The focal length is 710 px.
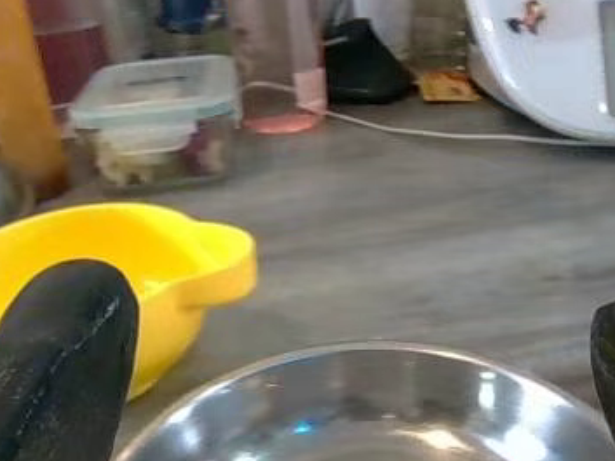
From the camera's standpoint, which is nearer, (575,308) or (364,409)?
(364,409)

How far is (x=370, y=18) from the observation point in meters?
0.620

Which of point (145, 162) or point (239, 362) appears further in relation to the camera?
point (145, 162)

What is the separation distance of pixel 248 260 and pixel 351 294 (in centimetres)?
8.5

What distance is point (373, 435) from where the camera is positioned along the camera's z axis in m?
0.231

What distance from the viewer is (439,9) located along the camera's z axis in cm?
64.5

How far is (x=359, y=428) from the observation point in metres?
0.232

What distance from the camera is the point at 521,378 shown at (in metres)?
0.222

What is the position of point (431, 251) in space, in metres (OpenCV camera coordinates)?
(0.065, 0.011, 0.371)

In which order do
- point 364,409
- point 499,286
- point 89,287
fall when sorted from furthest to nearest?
point 499,286 → point 364,409 → point 89,287

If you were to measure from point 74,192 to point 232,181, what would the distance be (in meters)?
0.109

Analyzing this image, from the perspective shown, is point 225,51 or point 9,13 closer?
point 9,13

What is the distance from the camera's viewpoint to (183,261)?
0.945ft

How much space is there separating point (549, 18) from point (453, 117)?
115mm

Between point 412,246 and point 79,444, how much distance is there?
1.021ft

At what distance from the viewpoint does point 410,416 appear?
0.233m

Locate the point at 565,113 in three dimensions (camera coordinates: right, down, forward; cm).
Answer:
(16.6, -7.5, 45.3)

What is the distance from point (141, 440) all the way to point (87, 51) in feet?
1.430

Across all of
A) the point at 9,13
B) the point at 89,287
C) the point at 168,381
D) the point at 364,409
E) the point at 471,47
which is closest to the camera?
the point at 89,287

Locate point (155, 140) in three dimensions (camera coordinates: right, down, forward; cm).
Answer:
(-9.5, -5.6, 44.4)

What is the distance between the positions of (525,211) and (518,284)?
0.278 feet

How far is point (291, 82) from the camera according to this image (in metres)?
0.572

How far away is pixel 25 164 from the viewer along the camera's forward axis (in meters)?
0.457
